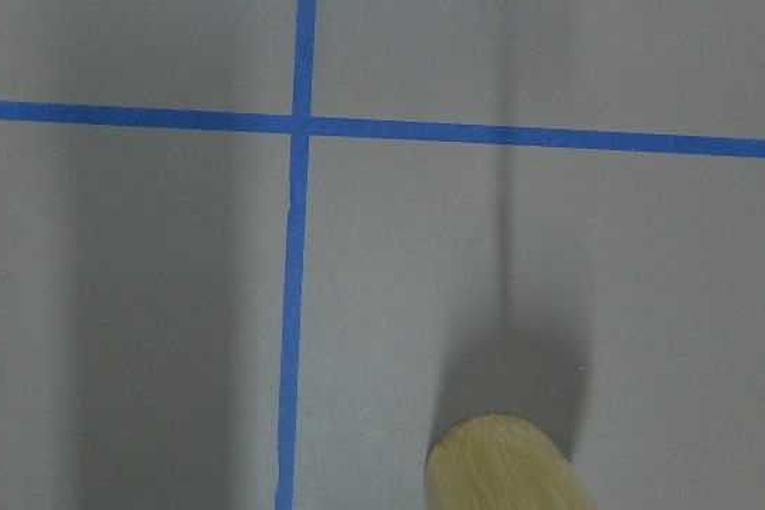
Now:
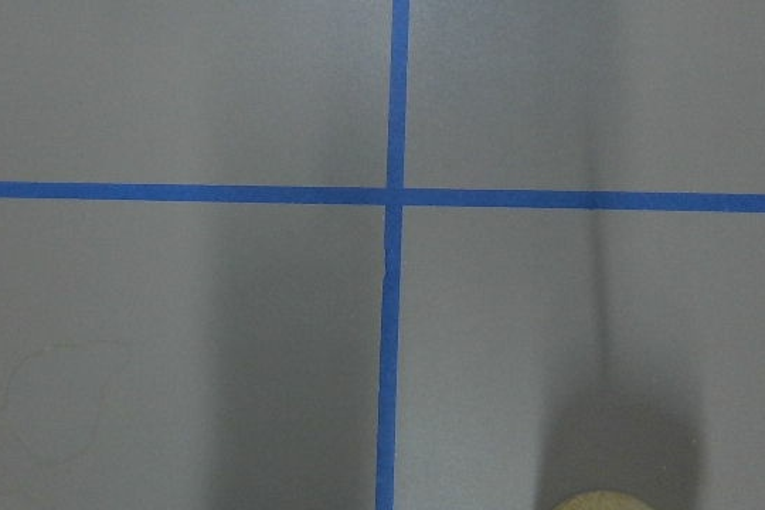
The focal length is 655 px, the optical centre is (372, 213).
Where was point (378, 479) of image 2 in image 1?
[282, 407]
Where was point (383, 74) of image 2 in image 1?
out of view
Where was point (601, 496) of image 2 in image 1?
[493, 420]
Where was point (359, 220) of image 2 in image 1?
[262, 149]
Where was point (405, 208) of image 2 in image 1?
[312, 138]
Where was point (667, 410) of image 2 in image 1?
[560, 339]
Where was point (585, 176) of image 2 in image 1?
[498, 110]
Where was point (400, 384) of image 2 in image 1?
[304, 317]
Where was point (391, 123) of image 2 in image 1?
[298, 44]
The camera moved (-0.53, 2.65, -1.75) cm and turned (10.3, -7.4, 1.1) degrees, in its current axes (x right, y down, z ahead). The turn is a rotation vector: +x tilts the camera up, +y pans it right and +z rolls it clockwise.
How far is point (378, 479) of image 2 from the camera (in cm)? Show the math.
In image 1: (282, 407)
Lens distortion: small
Corrected for the turn = (282, 407) rotated by (-10.3, 7.4, -1.1) degrees = (369, 542)
Disparity in y = 542 - 479 = 63 px
Pixels from centre = 542 - 213 = 329 px
Depth = (focal length * move down - pixels from centre * move ahead) / disparity = (655 * 2.65 - 329 * (-1.75)) / 63 = (1735.75 - (-575.75)) / 63 = 2311.5 / 63 = 36.7 cm
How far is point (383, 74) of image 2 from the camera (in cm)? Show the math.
In image 1: out of view, so can't triangulate
Depth by eye ~ 38.7 cm
